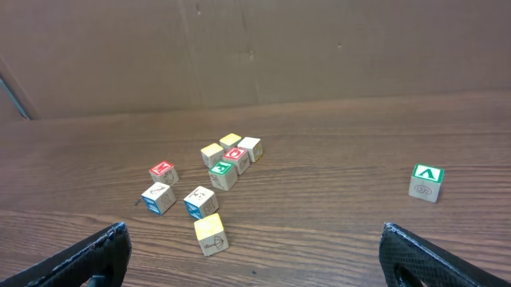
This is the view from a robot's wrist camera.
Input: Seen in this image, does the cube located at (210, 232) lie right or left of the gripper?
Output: Left.
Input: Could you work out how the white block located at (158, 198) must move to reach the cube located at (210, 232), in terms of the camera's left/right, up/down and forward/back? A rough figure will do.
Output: Right 8 cm, down 2 cm and back 7 cm.
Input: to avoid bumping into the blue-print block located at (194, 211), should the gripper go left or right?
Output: Right.
